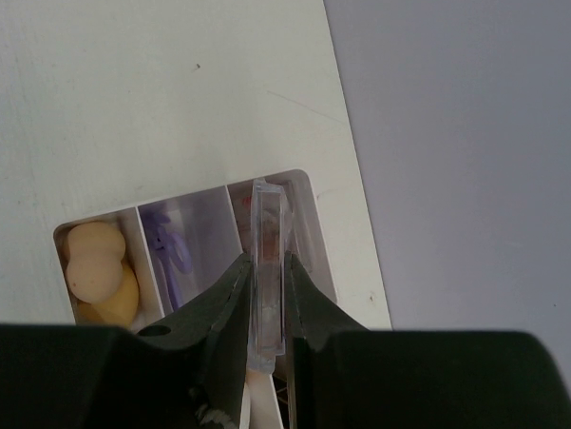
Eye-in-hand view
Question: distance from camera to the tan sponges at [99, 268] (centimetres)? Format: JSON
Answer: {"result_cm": 22.5}

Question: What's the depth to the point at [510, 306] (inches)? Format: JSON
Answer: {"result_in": 12.3}

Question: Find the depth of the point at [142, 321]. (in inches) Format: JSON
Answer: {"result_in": 10.5}

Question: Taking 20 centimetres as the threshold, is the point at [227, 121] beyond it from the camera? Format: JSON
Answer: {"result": true}

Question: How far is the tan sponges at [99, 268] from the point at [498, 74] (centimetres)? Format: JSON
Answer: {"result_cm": 31.7}

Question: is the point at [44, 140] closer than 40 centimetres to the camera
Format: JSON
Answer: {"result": true}

